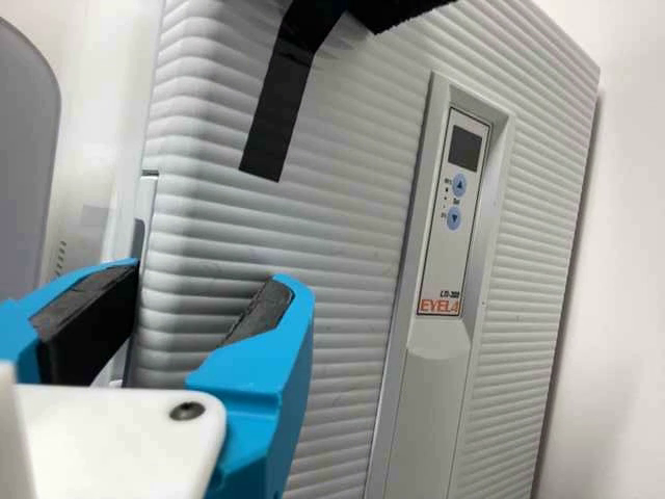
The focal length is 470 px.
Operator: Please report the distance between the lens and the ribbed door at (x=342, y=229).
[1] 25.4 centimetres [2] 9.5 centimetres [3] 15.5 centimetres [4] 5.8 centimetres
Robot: 3
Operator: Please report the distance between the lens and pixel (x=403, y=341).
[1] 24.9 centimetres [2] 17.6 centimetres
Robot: 2
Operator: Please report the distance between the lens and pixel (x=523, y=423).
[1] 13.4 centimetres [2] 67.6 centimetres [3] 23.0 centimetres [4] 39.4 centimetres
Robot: 3
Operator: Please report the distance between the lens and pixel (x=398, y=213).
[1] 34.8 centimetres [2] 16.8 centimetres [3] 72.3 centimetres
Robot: 2
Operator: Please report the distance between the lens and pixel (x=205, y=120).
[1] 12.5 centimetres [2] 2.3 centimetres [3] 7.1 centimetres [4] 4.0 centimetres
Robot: 1
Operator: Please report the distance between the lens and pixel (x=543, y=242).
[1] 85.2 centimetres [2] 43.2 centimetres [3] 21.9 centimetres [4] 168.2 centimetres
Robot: 3
